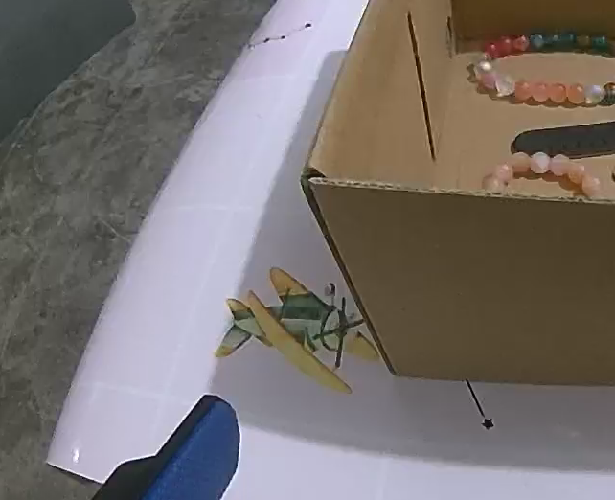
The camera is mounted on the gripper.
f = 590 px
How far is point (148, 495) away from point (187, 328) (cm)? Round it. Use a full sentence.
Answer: From point (148, 495) to point (187, 328) it is 18 centimetres.
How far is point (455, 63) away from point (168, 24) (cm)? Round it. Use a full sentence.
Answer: From point (455, 63) to point (168, 24) it is 130 centimetres.
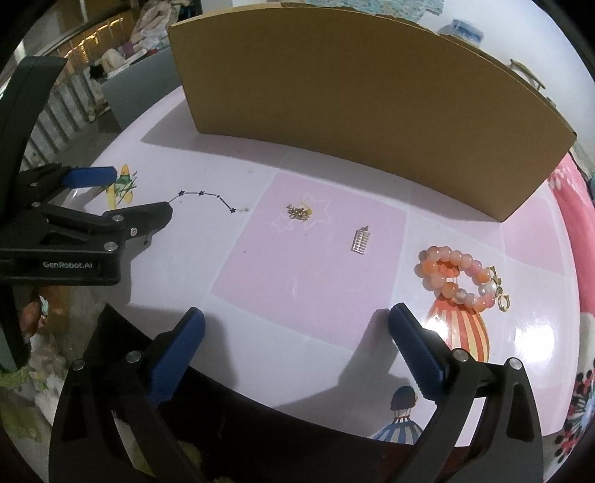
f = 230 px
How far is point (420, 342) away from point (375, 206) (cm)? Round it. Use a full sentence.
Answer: From point (420, 342) to point (375, 206) it is 9 centimetres.
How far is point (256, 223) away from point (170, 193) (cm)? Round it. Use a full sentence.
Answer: From point (256, 223) to point (170, 193) it is 8 centimetres.
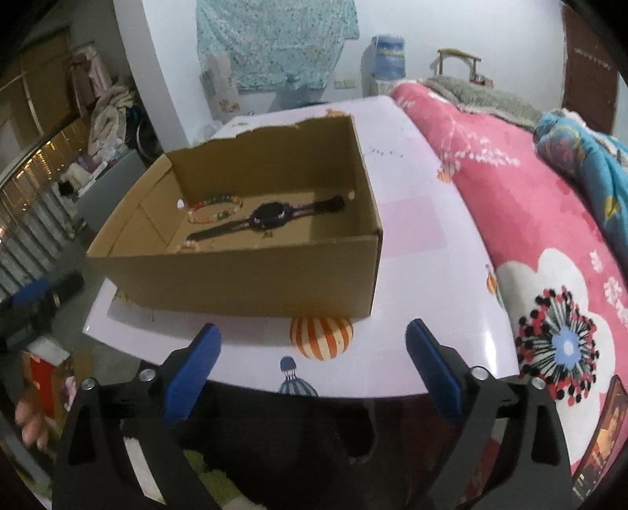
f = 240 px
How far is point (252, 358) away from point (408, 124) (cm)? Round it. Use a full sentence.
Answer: From point (252, 358) to point (408, 124) it is 55 centimetres.
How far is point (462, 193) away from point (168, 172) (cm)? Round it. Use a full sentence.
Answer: From point (462, 193) to point (168, 172) it is 45 centimetres.
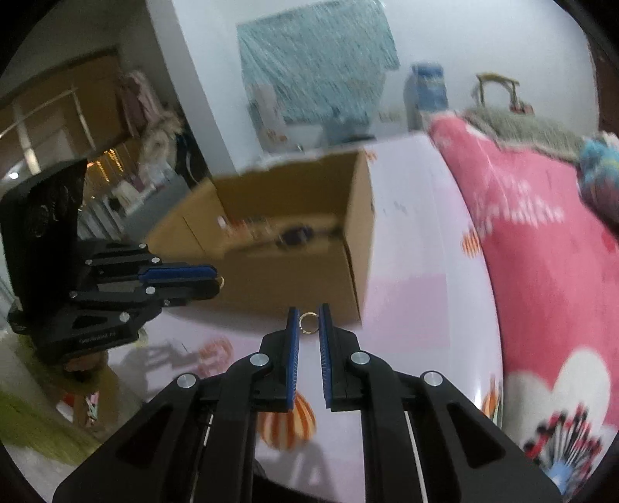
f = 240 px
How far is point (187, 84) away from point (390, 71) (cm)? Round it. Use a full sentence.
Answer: From point (187, 84) to point (390, 71) it is 157 centimetres.
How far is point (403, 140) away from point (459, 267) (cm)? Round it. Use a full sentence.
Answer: From point (403, 140) to point (459, 267) it is 50 centimetres.
